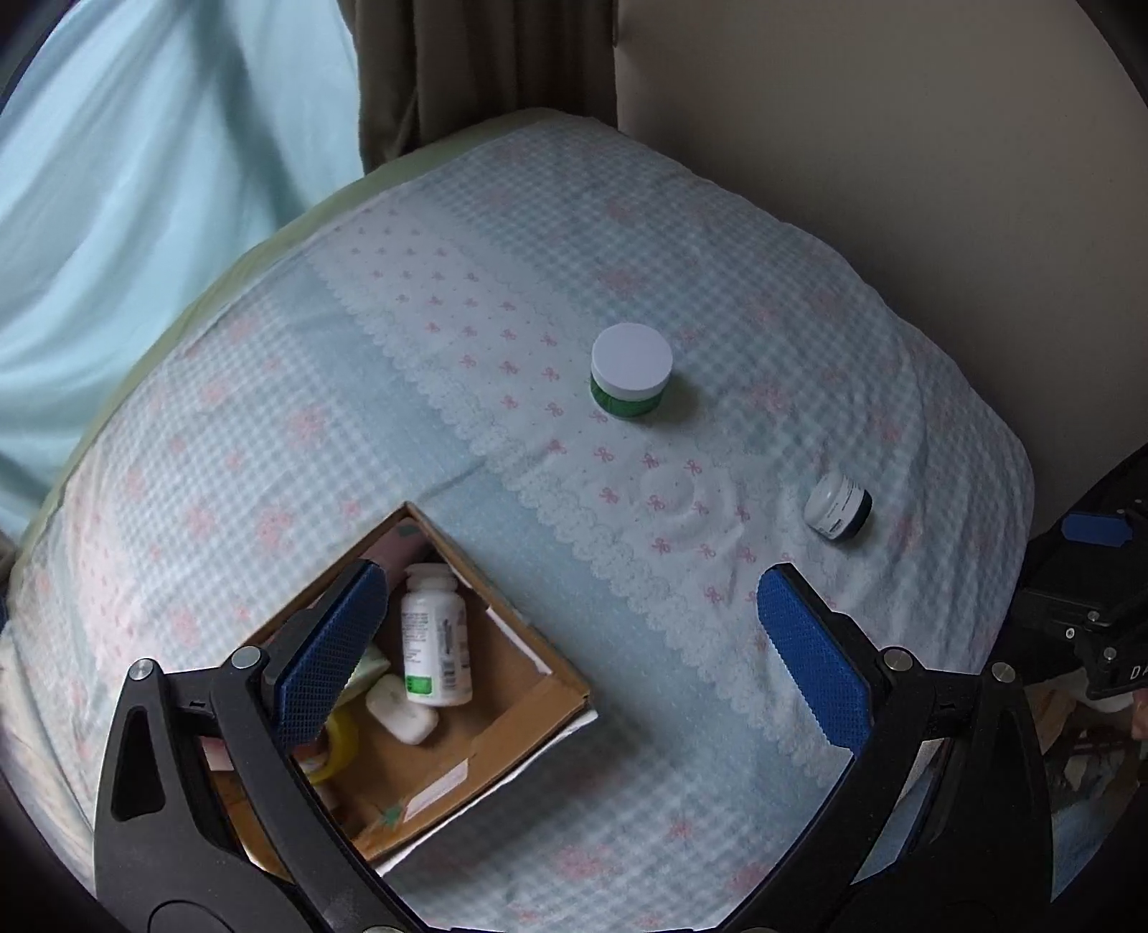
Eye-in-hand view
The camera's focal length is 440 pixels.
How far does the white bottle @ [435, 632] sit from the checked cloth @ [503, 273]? About 365 millimetres.
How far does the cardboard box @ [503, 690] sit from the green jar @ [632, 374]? About 274 millimetres.
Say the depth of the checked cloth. About 458 millimetres.
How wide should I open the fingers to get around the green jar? About 67 millimetres.
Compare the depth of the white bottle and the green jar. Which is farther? The green jar.
